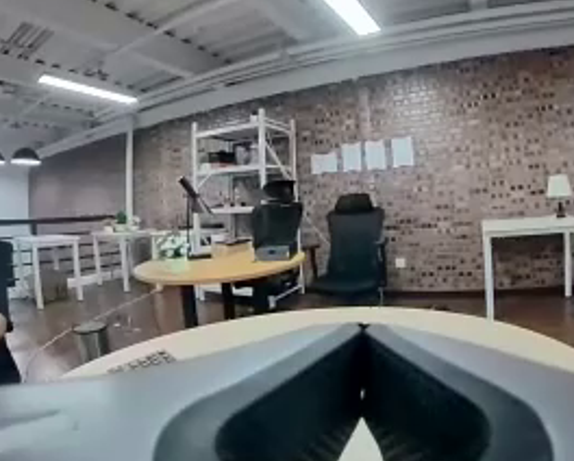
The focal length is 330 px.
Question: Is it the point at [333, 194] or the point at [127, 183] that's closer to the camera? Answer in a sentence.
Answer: The point at [333, 194] is closer.

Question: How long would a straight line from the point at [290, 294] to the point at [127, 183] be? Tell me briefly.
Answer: About 3.17m apart.

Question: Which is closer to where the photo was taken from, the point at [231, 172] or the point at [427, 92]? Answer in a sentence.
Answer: That would be the point at [427, 92].

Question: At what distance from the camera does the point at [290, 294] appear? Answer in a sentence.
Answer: The camera is 3.54m from the point at [290, 294].

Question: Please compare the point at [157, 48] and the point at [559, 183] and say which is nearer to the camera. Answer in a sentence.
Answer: The point at [559, 183] is closest.

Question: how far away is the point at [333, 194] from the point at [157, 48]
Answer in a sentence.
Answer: My estimate is 2.45m.

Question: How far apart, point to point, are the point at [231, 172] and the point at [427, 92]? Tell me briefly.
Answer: approx 2.18m

